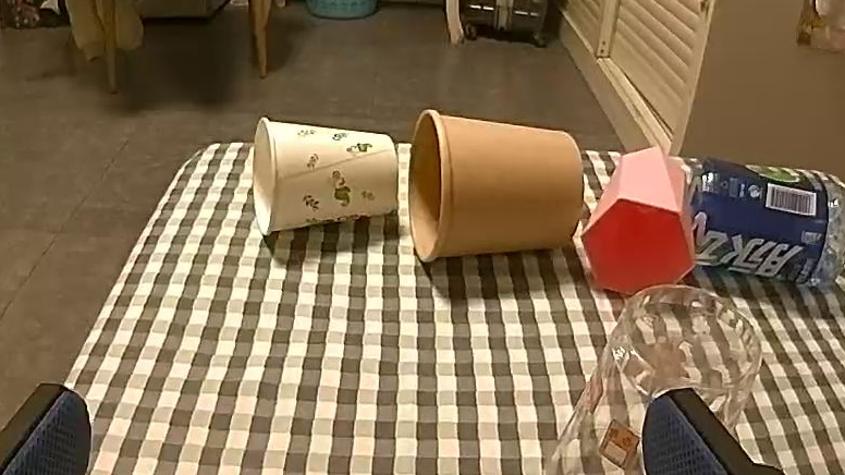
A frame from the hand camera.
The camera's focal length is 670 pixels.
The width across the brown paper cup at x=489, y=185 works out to 7.5 cm.
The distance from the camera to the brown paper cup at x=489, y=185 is 36.7 cm.
